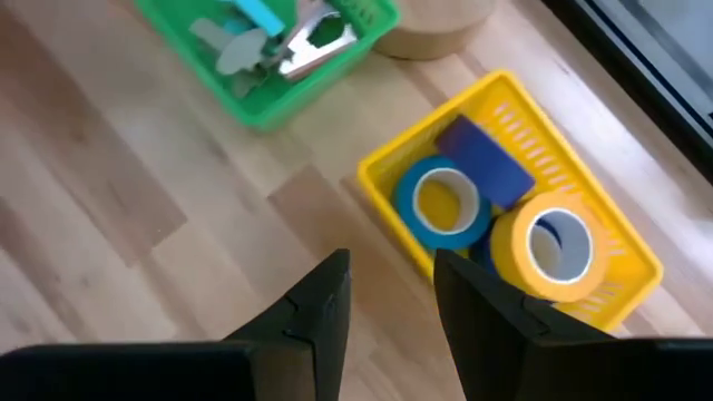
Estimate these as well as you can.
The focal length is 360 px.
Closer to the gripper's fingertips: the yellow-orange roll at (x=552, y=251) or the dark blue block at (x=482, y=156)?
the dark blue block
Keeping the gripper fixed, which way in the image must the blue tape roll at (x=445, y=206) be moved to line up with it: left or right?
left
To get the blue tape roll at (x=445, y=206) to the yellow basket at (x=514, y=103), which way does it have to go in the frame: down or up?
up
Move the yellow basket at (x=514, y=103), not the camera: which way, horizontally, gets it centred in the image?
left
